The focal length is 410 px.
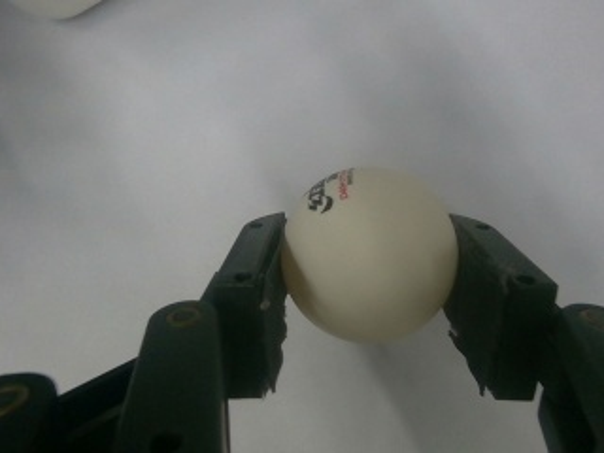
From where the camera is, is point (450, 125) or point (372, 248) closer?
point (372, 248)

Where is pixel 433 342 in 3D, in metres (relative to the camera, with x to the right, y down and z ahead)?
(0.052, 0.046, 0.159)

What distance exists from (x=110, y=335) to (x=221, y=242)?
5.7cm

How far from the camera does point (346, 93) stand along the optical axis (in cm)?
16.6

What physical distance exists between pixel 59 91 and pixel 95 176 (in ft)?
0.126

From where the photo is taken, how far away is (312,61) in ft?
0.549

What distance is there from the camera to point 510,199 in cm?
16.0

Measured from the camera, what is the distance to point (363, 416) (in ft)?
0.523

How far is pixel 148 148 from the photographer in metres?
0.169

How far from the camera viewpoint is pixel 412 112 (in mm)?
164

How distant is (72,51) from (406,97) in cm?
13.8

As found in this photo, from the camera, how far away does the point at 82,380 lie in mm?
166

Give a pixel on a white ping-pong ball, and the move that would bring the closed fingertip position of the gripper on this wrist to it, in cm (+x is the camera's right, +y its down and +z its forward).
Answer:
(369, 253), offset (-0.4, -0.2, -4.5)

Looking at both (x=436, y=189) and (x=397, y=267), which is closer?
(x=397, y=267)

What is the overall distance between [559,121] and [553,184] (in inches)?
1.01

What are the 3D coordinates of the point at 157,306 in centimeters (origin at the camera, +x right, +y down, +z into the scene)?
(-5.7, 3.2, 16.6)

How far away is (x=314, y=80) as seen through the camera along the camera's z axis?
0.167 metres
